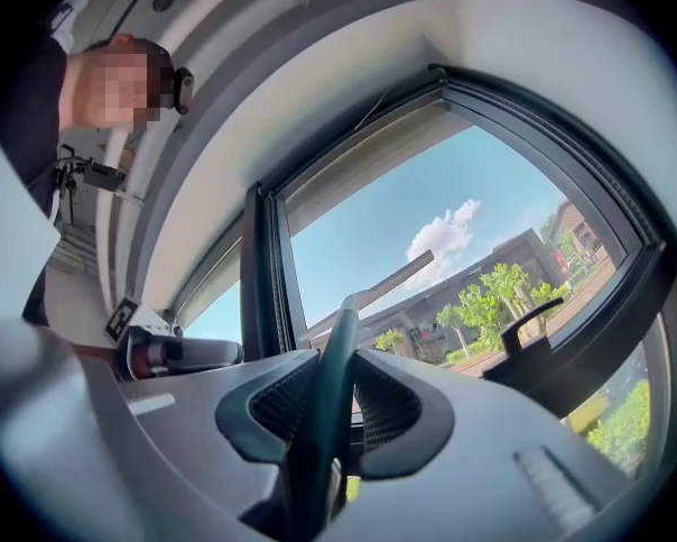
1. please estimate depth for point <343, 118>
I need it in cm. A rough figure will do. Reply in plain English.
In camera coordinates, point <343, 118> has a depth of 51cm.
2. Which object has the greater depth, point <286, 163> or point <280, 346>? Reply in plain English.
Comparing how far point <286, 163> and point <280, 346> are from the camera, the farther is point <286, 163>.
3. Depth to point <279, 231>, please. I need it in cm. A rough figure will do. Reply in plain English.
Looking through the camera, point <279, 231> is about 53cm away.
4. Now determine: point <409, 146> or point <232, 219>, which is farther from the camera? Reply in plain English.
Comparing point <409, 146> with point <232, 219>, the object at greater depth is point <232, 219>.
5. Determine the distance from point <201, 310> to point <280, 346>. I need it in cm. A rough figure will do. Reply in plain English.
Straight-line distance, point <201, 310> to point <280, 346>: 125cm.
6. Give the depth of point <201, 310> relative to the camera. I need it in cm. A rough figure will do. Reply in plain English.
The range from the camera to point <201, 310> is 112cm.
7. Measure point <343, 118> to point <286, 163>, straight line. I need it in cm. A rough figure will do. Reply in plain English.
The direct distance between point <343, 118> and point <286, 163> works out to 29cm.
